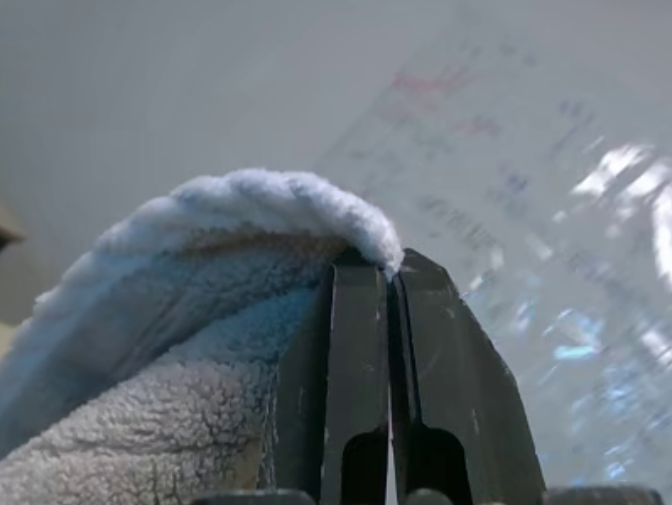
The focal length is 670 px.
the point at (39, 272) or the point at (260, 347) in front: the point at (260, 347)
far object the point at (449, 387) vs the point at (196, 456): the point at (196, 456)
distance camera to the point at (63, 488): 4 inches
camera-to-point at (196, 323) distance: 5 inches
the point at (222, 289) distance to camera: 5 inches
